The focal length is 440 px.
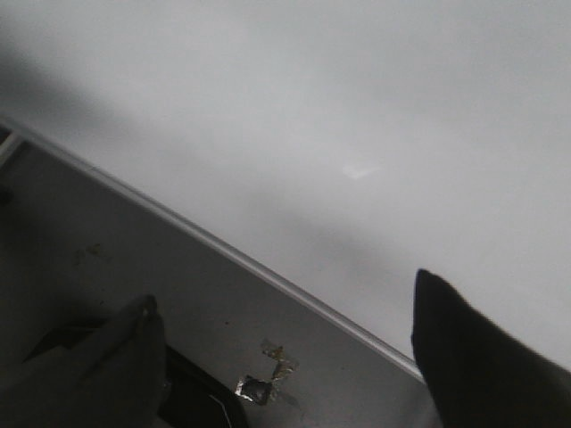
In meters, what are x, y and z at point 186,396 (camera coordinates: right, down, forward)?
(-0.202, 0.401, 0.923)

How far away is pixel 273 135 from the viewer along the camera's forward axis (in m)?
0.340

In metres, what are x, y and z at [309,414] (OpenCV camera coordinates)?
(0.062, 0.493, 1.038)

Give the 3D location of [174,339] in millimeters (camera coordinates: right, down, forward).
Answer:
(-269, 336, 1097)

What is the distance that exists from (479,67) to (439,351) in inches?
7.80

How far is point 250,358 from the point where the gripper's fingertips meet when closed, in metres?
1.025

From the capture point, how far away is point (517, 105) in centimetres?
24.8

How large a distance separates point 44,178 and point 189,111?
105.6 centimetres

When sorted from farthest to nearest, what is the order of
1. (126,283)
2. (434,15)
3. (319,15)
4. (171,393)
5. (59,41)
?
(126,283) > (171,393) > (59,41) > (319,15) > (434,15)

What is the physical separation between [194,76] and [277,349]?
873mm

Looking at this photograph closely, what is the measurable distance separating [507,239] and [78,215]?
3.779 ft

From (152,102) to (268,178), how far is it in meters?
0.122

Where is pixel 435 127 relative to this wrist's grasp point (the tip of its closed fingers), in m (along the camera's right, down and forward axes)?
(0.093, -0.080, 0.160)

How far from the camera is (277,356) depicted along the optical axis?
3.539 ft

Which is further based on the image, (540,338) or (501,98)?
(540,338)

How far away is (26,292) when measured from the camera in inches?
44.82

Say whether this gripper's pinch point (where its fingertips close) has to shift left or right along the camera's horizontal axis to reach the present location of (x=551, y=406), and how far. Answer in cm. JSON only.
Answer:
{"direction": "right", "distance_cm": 3.6}

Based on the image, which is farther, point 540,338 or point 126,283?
point 126,283

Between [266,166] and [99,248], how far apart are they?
3.133 feet

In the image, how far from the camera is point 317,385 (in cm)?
105.7

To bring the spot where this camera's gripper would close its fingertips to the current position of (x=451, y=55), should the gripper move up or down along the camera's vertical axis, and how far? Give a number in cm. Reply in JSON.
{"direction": "up", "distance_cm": 11.6}

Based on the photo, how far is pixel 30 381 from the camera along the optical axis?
0.076m

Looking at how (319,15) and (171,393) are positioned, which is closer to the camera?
(319,15)

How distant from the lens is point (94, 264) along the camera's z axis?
116.3cm

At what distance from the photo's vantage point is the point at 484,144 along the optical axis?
0.879ft

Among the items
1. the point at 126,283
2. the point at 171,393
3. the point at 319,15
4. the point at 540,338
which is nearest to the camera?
the point at 319,15

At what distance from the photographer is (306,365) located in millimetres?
1072
